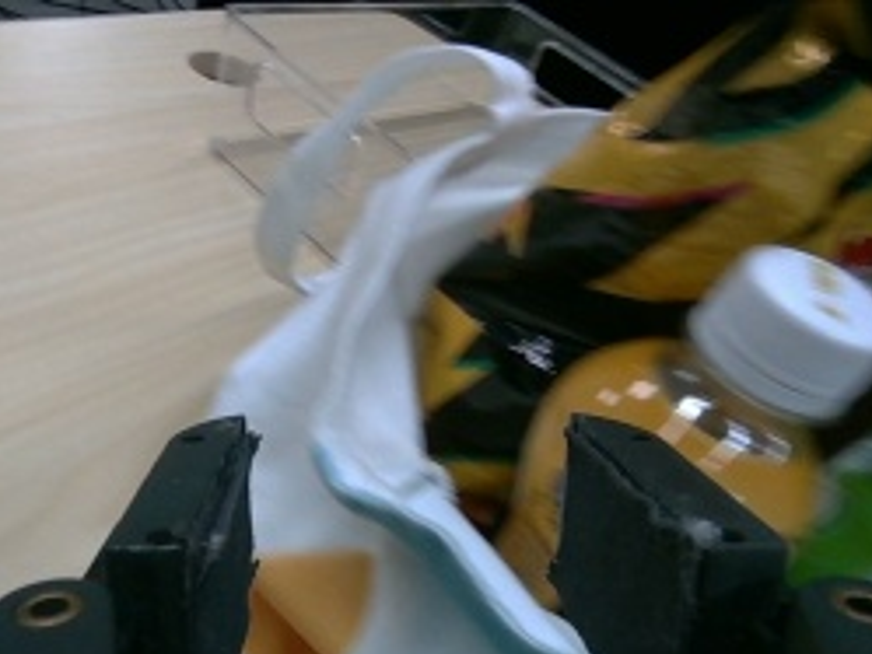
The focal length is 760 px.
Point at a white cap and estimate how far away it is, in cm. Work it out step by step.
Location: (800, 323)
Edges: (732, 270), (856, 393)
Apparent size = √((856 - 732)² + (393 - 270)²) = 175 px
Real size ≈ 3.1 cm
Distance = focal length × real size / apparent size = 760 × 3.1 / 175 = 13.5 cm
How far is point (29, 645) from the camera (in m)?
0.06
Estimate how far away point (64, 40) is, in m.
0.49
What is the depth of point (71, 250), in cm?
34.7
